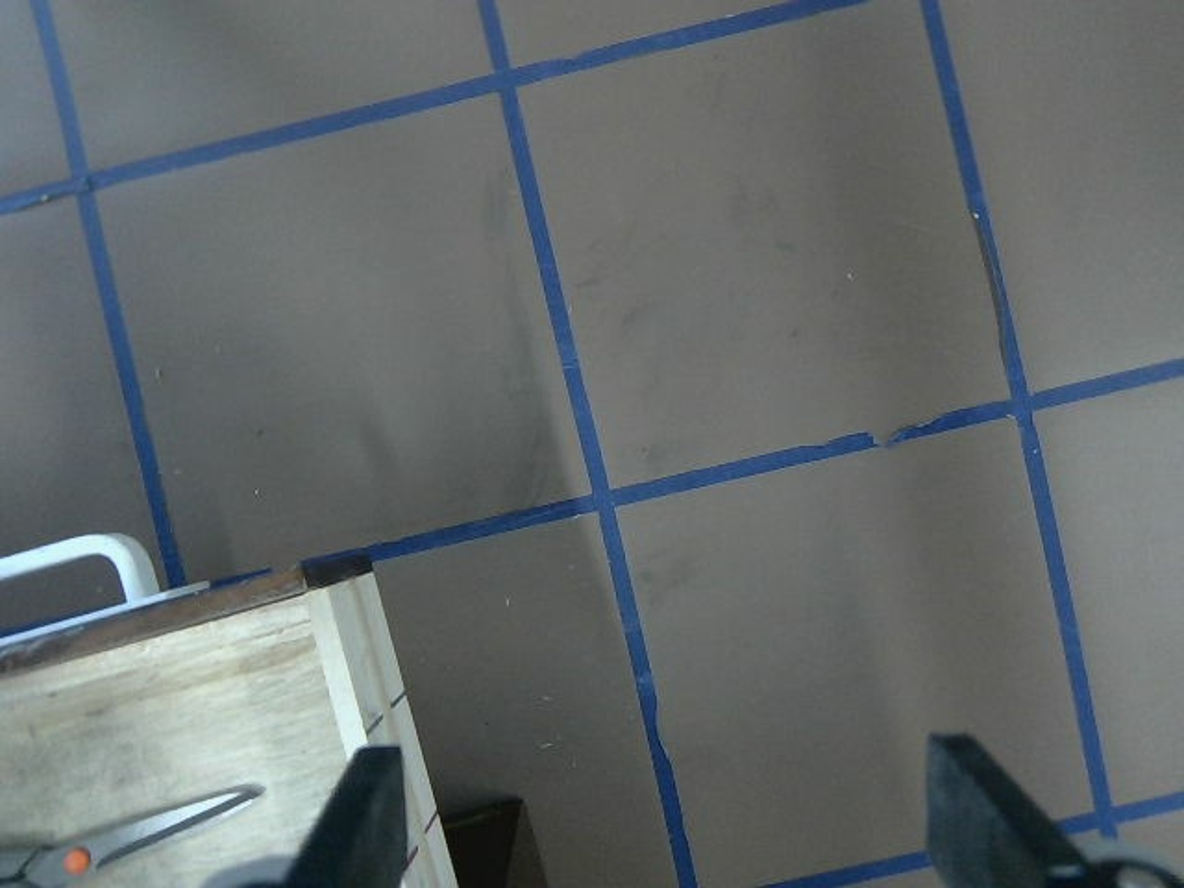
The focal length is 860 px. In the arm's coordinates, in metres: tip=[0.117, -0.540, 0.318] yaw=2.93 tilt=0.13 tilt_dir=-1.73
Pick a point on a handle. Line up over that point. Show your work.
Handle: at (121, 550)
Spot straight below the gripper: (628, 567)
Gap right in the picture ≈ -0.198 m
Gap up in the picture ≈ 0.027 m
Picture right, in the arm's axes = (cos(yaw), sin(yaw)) = (cos(2.93), sin(2.93)) = (-0.978, 0.210)
Picture up, in the arm's axes = (-sin(yaw), cos(yaw)) = (-0.210, -0.978)
Move = gap right × picture right + gap up × picture up = -0.198 × (-0.978, 0.210) + 0.027 × (-0.210, -0.978) = (0.188, -0.068) m
Target = tip + move = (0.117, -0.540) + (0.188, -0.068) = (0.305, -0.608) m
Distance to move = √(0.188² + (-0.068)²) = 0.200 m
Lined up before moving (within 0.02 m)? 0.200 ≥ 0.02, so no
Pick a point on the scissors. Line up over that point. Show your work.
Scissors: at (108, 840)
Spot straight below the gripper: (628, 567)
Gap right in the picture ≈ -0.224 m
Gap up in the picture ≈ -0.098 m
Picture right, in the arm's axes = (cos(yaw), sin(yaw)) = (cos(2.93), sin(2.93)) = (-0.978, 0.210)
Picture up, in the arm's axes = (-sin(yaw), cos(yaw)) = (-0.210, -0.978)
Move = gap right × picture right + gap up × picture up = -0.224 × (-0.978, 0.210) + (-0.098) × (-0.210, -0.978) = (0.240, 0.049) m
Target = tip + move = (0.117, -0.540) + (0.240, 0.049) = (0.357, -0.491) m
Distance to move = √(0.240² + 0.049²) = 0.245 m
Lined up before moving (within 0.02 m)? 0.245 ≥ 0.02, so no
